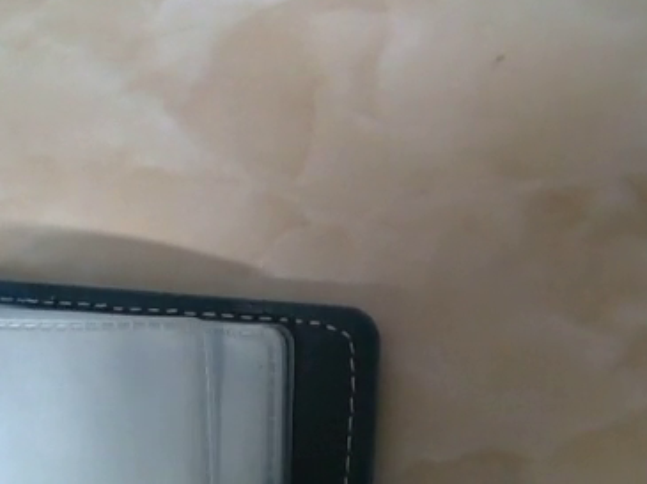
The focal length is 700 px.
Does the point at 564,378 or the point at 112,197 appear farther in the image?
the point at 112,197

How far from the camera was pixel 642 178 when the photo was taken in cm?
9.7

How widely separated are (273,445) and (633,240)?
6.2 cm

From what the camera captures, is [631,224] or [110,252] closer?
[631,224]

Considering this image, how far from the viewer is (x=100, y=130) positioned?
0.119 metres

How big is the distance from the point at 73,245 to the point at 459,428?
2.76 inches

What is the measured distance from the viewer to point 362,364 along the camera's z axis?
0.345ft

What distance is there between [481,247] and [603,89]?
2.8cm

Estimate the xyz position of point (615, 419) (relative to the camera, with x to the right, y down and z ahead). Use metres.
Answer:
(0.042, 0.026, 0.096)

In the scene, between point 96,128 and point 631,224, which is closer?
point 631,224

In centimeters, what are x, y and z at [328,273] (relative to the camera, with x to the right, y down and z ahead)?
(0.1, 0.5, 10.8)

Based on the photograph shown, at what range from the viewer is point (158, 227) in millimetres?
116

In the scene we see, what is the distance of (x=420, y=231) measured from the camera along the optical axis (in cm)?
10.5

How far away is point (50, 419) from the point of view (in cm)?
11.6

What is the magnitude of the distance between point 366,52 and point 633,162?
0.043 m

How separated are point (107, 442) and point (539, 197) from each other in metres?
0.078

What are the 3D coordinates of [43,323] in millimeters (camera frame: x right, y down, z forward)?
(-46, 14, 118)

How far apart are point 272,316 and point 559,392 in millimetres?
45

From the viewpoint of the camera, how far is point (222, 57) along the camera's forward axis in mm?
114

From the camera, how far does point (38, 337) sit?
11.8cm

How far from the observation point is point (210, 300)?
112 millimetres
